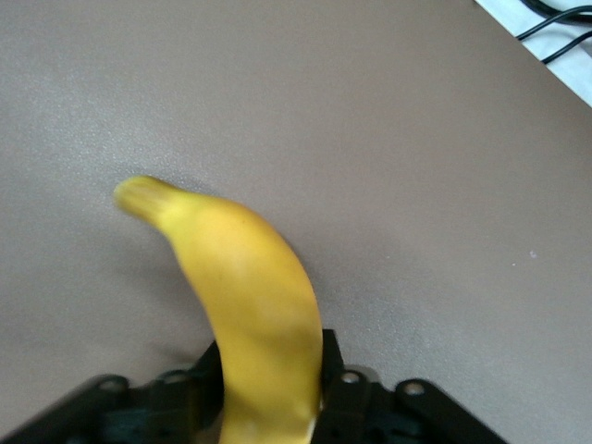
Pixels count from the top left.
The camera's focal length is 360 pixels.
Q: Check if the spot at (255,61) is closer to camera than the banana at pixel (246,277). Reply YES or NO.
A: NO
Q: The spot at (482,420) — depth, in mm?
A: about 188 mm
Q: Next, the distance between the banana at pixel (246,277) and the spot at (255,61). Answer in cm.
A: about 10.3 cm
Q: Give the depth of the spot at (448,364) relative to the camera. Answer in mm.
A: about 185 mm
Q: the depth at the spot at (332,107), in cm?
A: about 17.1 cm
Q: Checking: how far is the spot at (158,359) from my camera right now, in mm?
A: about 157 mm
